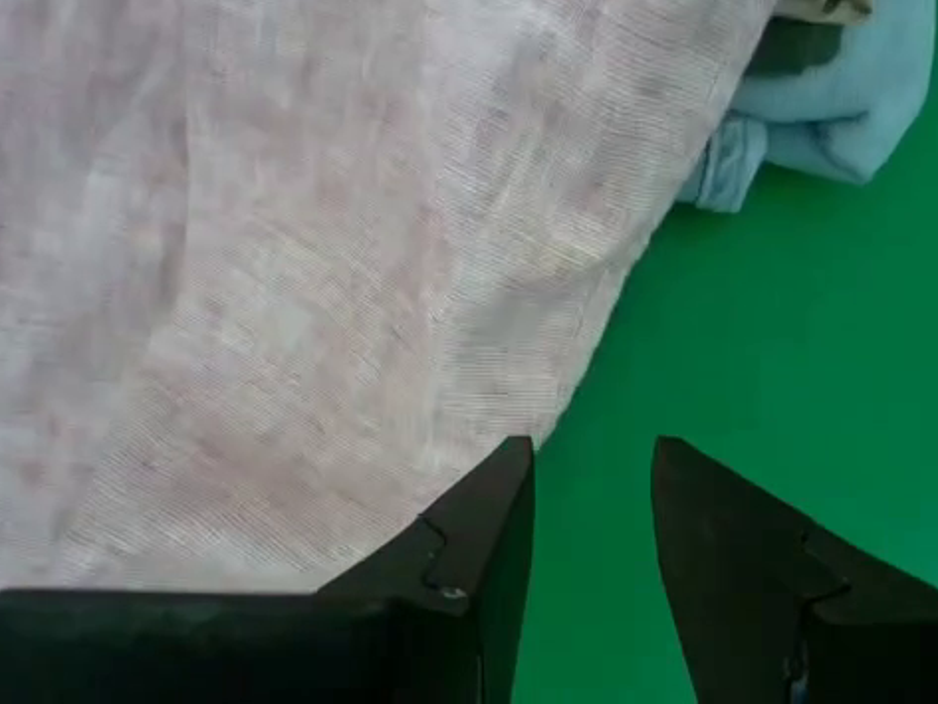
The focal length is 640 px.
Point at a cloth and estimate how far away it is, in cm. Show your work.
Pixel: (818, 121)
Edges: (689, 203), (932, 50)
Size in pixels = sqrt((932 - 689)**2 + (203 - 50)**2) = 287 px
Physical size ~ 9.0 cm
Distance from the camera = focal length * physical size / size in pixels = 640 * 9.0 / 287 = 20.1 cm
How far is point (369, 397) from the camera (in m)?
0.174
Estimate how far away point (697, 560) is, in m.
0.081
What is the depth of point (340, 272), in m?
0.180
